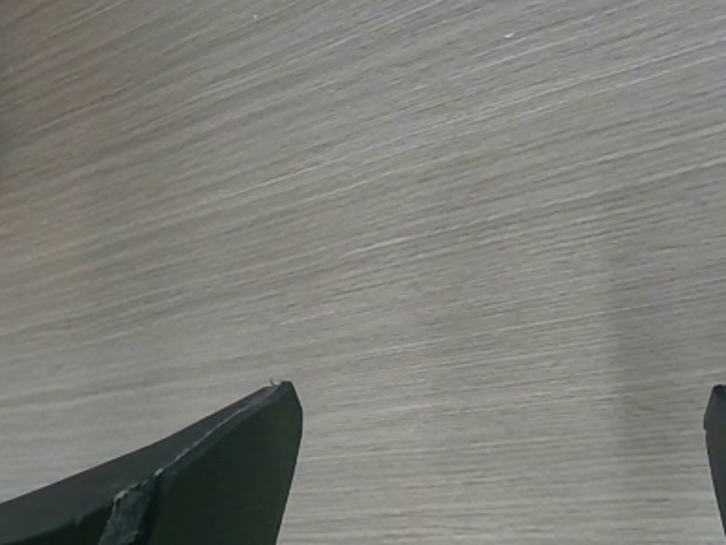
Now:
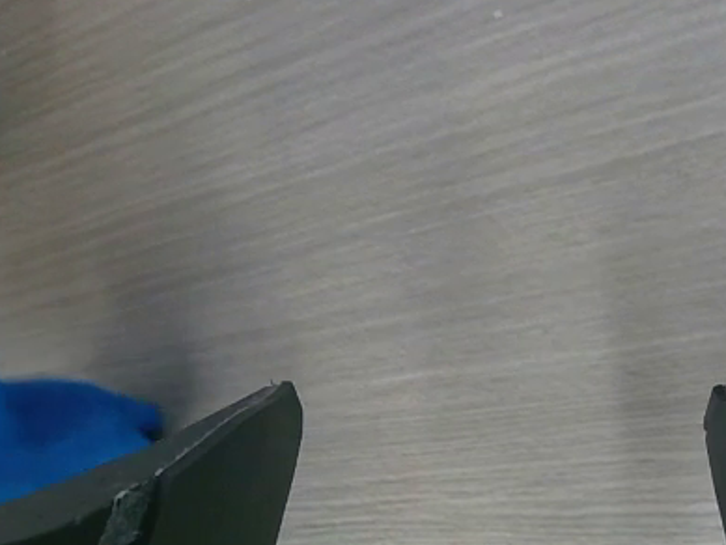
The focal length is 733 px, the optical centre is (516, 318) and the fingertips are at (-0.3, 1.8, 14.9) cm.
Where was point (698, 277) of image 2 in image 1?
[714, 308]
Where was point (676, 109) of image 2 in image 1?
[692, 134]
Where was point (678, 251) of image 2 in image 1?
[692, 281]
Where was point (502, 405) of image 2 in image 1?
[510, 439]
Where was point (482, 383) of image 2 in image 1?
[489, 417]
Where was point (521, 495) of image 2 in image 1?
[530, 532]
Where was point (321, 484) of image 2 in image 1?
[323, 515]
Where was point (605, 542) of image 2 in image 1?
out of view
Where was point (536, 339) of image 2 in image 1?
[545, 371]
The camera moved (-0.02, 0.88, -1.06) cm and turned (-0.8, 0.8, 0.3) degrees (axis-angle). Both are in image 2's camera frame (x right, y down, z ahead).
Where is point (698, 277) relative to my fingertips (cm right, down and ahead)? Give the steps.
In image 1: (714, 308)
Lens distortion: small
With the camera's turn undone = (714, 308) rotated by (0.8, -0.8, -0.3) degrees = (703, 297)
Disparity in y = 297 − 277 = 20 px
Pixels from centre = 297 − 318 = -21 px
Depth = (focal length × move down − pixels from centre × move ahead) / disparity = (733 × 0.88 − (-21) × (-1.06)) / 20 = (645.04 − 22.26) / 20 = 622.78 / 20 = 31.1 cm
Right of the camera = (x − centre x) × depth / focal length = (698 − 516) × 31.1 / 733 = 7.7 cm
Down from the camera = (y − centre y) × depth / focal length = (277 − 318) × 31.1 / 733 = -1.7 cm
Offset = (right, down, depth) − fingertips = (7.7, -1.7, 31.1) − (-0.3, 1.8, 14.9) = (8.0, -3.5, 16.2) cm
Between the fingers? no
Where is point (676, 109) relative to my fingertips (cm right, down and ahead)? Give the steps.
In image 1: (692, 134)
Lens distortion: small
With the camera's turn undone = (692, 134) rotated by (0.8, -0.8, -0.3) degrees = (681, 123)
Disparity in y = 123 − 109 = 14 px
Pixels from centre = 123 − 318 = -195 px
Depth = (focal length × move down − pixels from centre × move ahead) / disparity = (733 × 0.88 − (-195) × (-1.06)) / 14 = (645.04 − 206.7) / 14 = 438.34 / 14 = 31.3 cm
Right of the camera = (x − centre x) × depth / focal length = (676 − 516) × 31.3 / 733 = 6.8 cm
Down from the camera = (y − centre y) × depth / focal length = (109 − 318) × 31.3 / 733 = -8.9 cm
Offset = (right, down, depth) − fingertips = (6.8, -8.9, 31.3) − (-0.3, 1.8, 14.9) = (7.1, -10.7, 16.4) cm
Between the fingers? no
